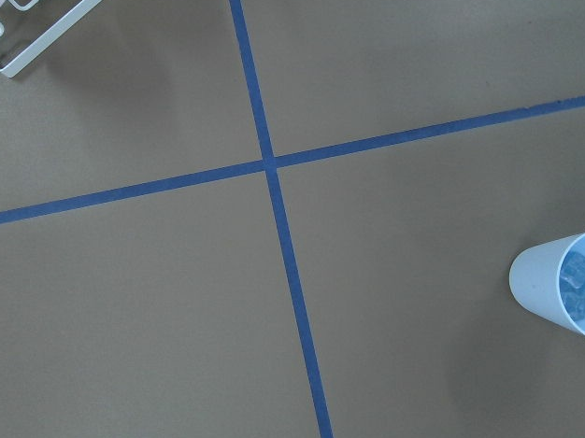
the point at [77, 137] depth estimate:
369 mm
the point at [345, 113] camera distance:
379 mm
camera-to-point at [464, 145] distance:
380 mm
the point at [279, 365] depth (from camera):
360 mm
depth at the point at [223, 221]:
368 mm
